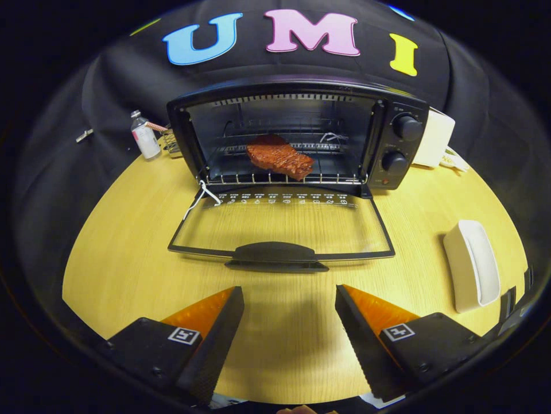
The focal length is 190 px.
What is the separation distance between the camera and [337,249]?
8.56 inches

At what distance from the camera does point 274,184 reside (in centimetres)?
27.1

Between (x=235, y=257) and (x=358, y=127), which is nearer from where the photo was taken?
(x=235, y=257)

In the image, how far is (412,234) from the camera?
0.220 m

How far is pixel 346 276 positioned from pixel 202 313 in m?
0.161

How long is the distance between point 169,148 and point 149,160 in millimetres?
81

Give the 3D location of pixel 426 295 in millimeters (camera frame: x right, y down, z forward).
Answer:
(186, 124, 149)

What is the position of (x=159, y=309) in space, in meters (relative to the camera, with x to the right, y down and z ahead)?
(-0.154, 0.148, 0.174)

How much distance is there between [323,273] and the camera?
19.7 cm

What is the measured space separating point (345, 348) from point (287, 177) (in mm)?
255

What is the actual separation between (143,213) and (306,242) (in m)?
0.314

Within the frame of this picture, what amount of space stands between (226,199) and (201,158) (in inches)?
3.32

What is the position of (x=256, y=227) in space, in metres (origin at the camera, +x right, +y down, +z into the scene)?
(-0.026, 0.032, 0.253)

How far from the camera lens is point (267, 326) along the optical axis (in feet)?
0.519

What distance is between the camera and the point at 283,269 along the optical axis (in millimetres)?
197

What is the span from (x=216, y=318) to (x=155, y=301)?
167 millimetres

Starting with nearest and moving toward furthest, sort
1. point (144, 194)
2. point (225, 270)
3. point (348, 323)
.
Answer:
point (348, 323), point (225, 270), point (144, 194)

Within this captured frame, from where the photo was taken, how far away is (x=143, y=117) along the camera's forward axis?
1.838 ft

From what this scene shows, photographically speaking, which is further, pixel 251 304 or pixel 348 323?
pixel 251 304

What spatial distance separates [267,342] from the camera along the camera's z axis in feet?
0.470

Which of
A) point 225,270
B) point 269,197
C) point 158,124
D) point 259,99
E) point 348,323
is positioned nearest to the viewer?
point 348,323

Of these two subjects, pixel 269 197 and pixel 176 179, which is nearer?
pixel 269 197

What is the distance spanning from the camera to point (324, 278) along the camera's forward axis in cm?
19.2
